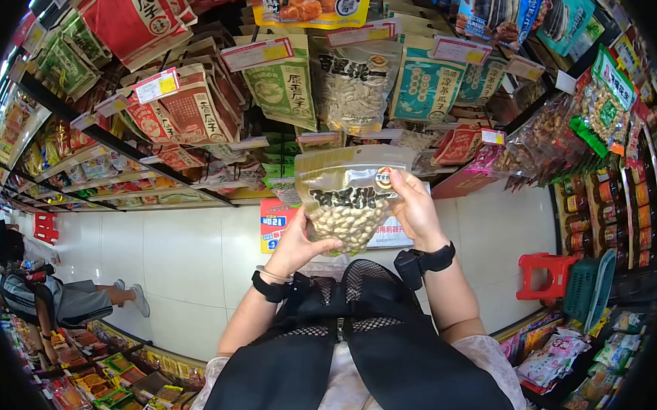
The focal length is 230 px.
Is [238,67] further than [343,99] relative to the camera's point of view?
No

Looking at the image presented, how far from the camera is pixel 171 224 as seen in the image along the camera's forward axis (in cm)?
136.5

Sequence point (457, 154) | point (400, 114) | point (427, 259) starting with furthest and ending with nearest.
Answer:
point (457, 154) → point (400, 114) → point (427, 259)

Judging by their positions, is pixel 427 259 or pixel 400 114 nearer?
pixel 427 259

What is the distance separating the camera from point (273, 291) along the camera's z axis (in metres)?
0.346

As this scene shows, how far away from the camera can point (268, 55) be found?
9.65 inches

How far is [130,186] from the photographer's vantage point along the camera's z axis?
2.788 feet

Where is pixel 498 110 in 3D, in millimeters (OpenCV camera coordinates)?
(835, -447, 824)

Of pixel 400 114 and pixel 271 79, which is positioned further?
pixel 400 114

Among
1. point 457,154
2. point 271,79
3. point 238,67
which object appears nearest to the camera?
point 238,67

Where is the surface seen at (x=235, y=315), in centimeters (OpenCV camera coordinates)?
(-15.7, 19.1, 33.8)

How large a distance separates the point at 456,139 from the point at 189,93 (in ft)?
2.357

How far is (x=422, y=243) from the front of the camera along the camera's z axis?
331 mm

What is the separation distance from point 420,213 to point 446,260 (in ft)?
0.285

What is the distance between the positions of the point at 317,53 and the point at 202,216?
138.0cm

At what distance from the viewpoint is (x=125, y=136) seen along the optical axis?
0.562 metres

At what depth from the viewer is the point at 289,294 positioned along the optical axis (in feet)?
1.250

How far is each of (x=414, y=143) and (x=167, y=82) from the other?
0.678m

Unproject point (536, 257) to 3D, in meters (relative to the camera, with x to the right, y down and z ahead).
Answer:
(1.716, 0.474, 1.279)

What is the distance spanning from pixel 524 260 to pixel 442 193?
3.561ft

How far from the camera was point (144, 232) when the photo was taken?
4.343 ft

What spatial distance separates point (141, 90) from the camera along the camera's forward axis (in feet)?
0.777

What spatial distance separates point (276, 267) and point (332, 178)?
165 millimetres
